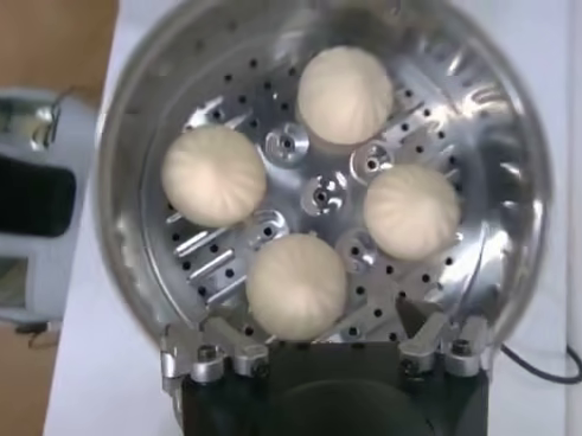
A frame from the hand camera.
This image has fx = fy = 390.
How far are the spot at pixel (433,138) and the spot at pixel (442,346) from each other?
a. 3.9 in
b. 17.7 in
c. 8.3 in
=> c
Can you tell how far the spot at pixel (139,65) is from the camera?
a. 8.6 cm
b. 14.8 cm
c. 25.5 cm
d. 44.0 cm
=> c
